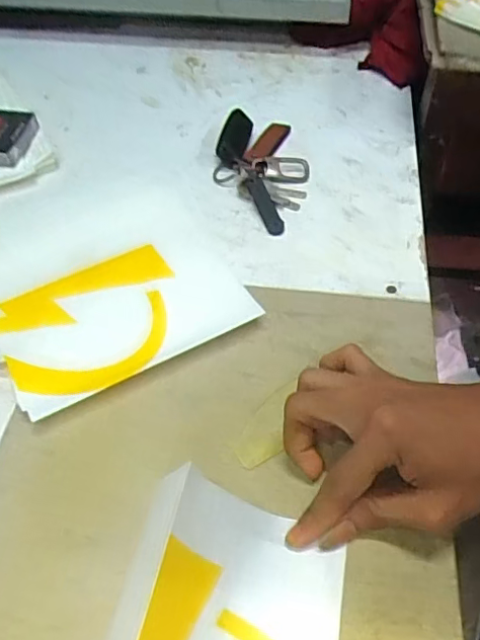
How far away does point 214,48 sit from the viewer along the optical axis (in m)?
0.704

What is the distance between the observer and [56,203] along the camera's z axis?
51.8 centimetres

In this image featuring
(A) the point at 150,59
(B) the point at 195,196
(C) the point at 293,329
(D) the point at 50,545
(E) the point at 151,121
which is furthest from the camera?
(A) the point at 150,59

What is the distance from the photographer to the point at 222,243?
0.485 m

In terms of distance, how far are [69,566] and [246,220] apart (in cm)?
30.9

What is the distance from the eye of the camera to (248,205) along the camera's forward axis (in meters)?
0.515

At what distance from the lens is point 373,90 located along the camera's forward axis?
646mm

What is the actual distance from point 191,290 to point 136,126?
247 millimetres

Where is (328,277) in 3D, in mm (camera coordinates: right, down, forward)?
(71, -33, 456)

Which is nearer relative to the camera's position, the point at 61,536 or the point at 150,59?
the point at 61,536

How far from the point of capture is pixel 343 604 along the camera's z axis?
1.000 ft

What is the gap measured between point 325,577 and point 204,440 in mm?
108

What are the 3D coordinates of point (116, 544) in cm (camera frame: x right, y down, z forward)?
(-7.0, 12.8, 32.6)

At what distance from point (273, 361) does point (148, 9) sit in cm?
49.9

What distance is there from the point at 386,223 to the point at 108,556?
1.125 feet

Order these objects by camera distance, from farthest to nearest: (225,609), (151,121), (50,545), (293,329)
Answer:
(151,121) > (293,329) > (50,545) > (225,609)

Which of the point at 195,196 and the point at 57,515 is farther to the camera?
the point at 195,196

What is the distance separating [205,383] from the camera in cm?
39.1

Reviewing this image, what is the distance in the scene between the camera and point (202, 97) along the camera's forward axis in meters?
0.633

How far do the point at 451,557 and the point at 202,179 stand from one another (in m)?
0.372

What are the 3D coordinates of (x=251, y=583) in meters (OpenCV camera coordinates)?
(0.006, 0.141, 0.305)

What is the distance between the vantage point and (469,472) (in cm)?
29.2

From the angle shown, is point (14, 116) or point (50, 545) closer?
point (50, 545)
